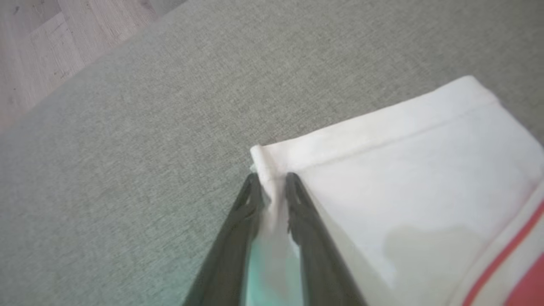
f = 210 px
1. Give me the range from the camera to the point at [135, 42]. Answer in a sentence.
In camera coordinates, the point at [135, 42] has a depth of 14.2cm.
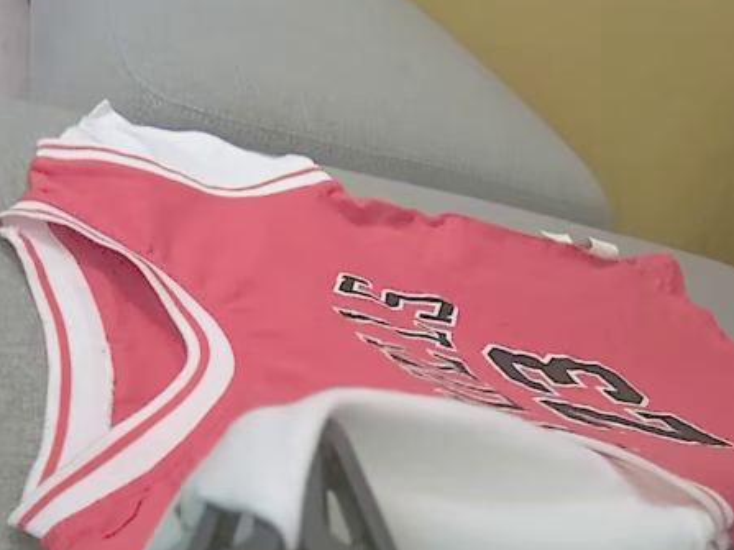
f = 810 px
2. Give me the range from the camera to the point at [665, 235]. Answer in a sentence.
In camera coordinates, the point at [665, 235] has a depth of 89.9cm.
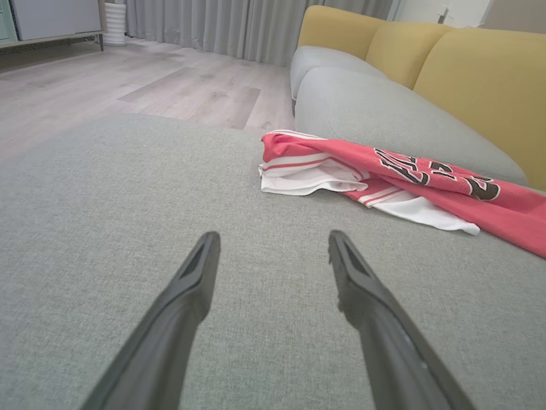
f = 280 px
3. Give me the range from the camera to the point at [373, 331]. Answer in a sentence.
In camera coordinates, the point at [373, 331] has a depth of 7.0cm.
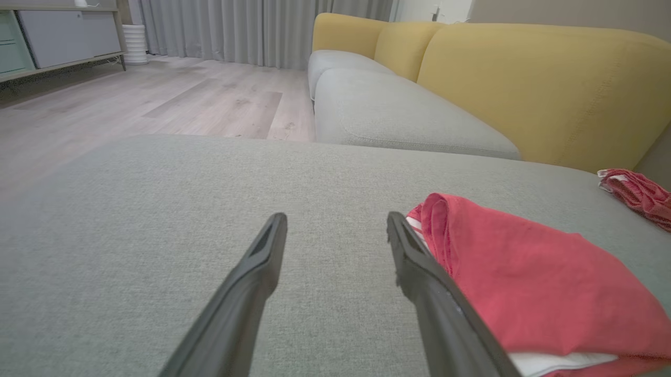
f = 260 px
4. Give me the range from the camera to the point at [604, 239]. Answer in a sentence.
In camera coordinates, the point at [604, 239] has a depth of 31.0cm.
